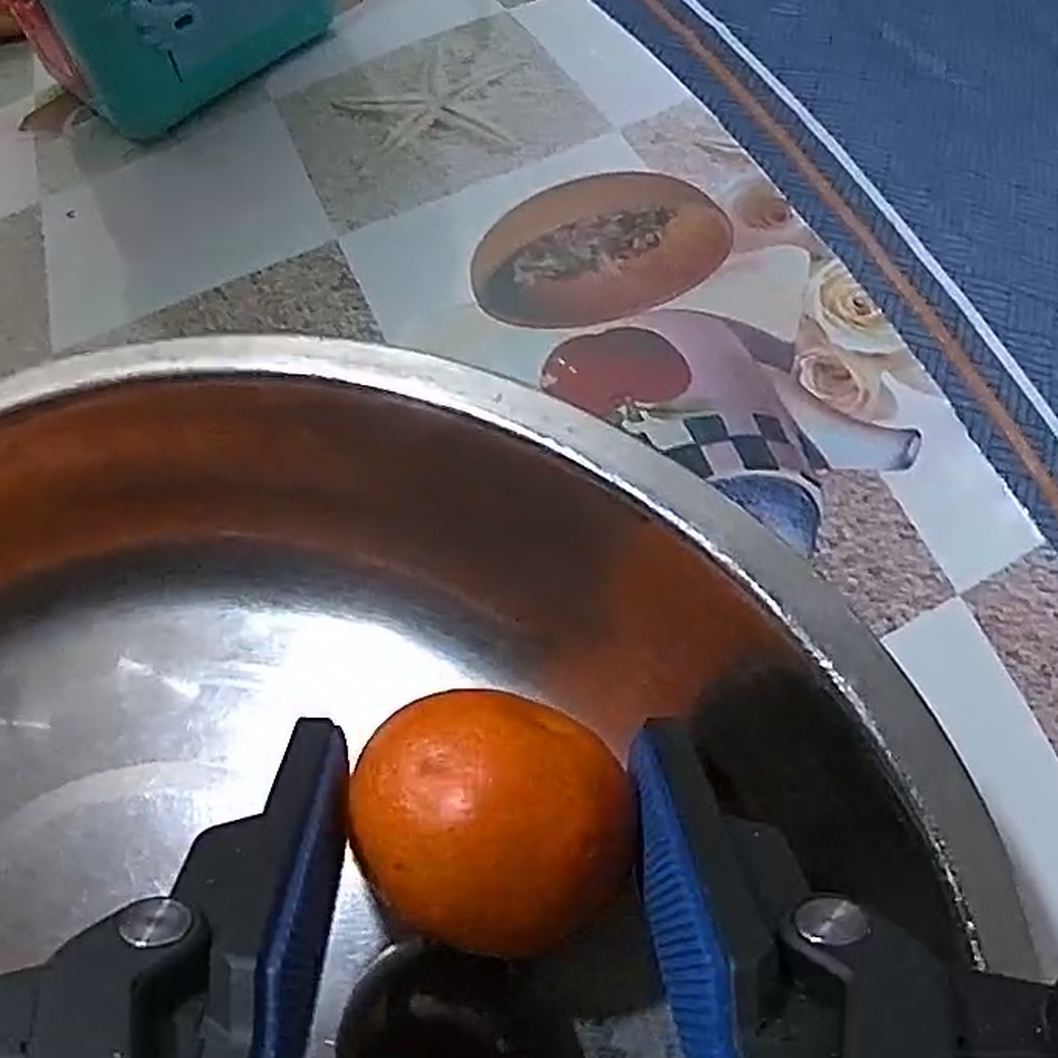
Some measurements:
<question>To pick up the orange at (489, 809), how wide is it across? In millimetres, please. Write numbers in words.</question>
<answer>Thirty-four millimetres</answer>
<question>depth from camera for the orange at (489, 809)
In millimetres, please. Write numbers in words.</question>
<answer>Ninety-nine millimetres</answer>
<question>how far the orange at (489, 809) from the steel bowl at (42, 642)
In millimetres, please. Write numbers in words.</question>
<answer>Ninety-six millimetres</answer>
